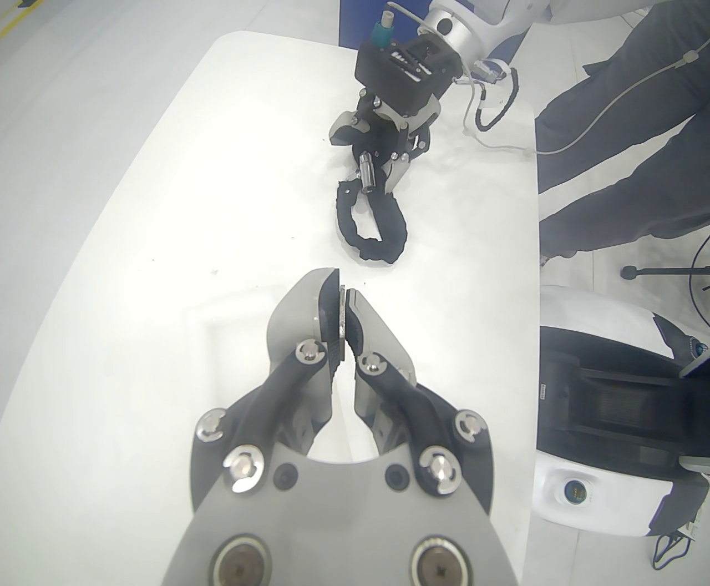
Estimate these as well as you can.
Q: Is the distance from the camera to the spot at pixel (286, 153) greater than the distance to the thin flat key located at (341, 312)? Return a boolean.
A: True
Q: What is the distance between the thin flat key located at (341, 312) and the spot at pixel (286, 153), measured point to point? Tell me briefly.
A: My estimate is 351 millimetres.
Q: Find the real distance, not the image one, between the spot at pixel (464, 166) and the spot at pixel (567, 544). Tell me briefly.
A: roughly 1184 millimetres
